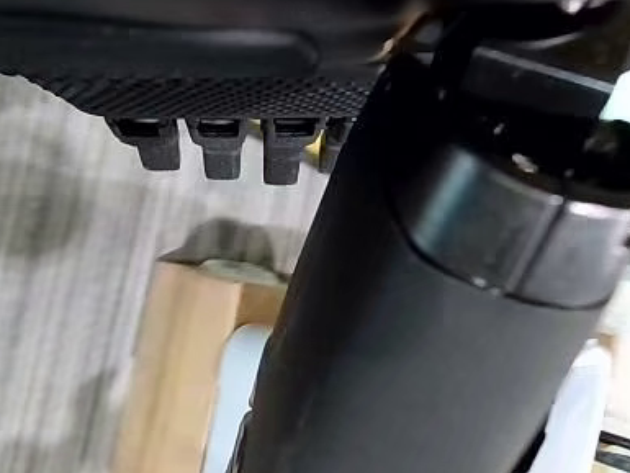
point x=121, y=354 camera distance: 68 centimetres
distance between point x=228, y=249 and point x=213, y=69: 75 centimetres
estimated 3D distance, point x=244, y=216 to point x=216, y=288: 21 centimetres
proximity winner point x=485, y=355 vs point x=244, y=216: Point x=485, y=355
